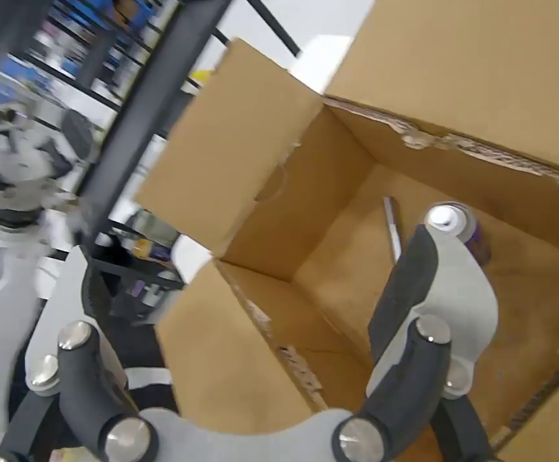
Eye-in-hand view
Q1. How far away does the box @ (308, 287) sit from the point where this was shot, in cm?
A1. Roughly 46.5 cm

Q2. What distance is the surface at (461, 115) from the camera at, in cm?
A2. Roughly 23.9 cm

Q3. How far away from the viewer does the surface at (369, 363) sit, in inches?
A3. Roughly 14.9 in

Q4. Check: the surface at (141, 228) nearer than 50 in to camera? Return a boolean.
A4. True

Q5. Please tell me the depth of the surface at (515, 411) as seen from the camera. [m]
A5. Roughly 0.288 m

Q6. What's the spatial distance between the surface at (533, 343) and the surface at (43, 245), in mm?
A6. Roughly 593 mm

